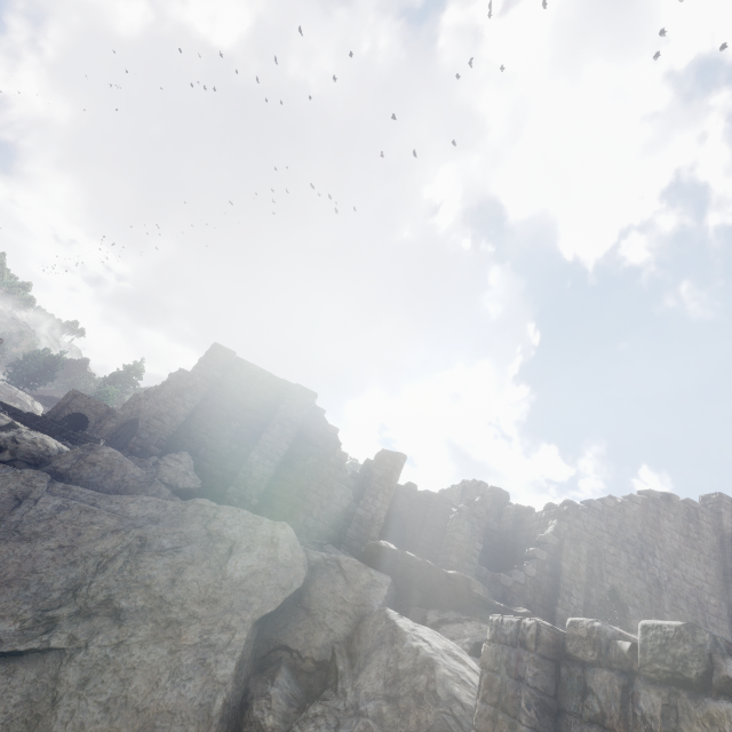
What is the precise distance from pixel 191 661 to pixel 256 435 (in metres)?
9.76

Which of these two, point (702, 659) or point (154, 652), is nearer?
point (702, 659)

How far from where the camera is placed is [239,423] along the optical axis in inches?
680

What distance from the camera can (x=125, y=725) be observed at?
7.04 metres

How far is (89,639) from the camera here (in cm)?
811

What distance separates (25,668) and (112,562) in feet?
7.67

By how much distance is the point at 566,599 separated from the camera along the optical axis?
54.5 ft

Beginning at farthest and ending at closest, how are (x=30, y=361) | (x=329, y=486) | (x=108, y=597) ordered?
1. (x=30, y=361)
2. (x=329, y=486)
3. (x=108, y=597)

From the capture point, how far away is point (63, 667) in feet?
25.0

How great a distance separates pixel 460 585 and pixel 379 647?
5.75 meters

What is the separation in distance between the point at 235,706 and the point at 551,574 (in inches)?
599

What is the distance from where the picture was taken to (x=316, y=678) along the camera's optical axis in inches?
348

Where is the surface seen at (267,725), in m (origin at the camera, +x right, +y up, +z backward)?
(-1.98, -7.18, -7.31)

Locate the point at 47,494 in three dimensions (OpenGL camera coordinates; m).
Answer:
(-9.66, -3.90, -11.09)

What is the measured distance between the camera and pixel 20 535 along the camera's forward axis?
9.80 m

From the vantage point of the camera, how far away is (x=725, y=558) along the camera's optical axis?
1969 centimetres

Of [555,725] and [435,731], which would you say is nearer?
[555,725]

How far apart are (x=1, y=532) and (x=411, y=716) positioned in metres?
11.2

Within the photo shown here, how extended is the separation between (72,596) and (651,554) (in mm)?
24648

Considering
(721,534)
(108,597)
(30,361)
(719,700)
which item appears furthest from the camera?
(30,361)

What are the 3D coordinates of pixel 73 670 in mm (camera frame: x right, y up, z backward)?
(-6069, -6331, -7602)

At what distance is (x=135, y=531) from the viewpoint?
34.3 feet

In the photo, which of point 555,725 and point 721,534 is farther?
point 721,534
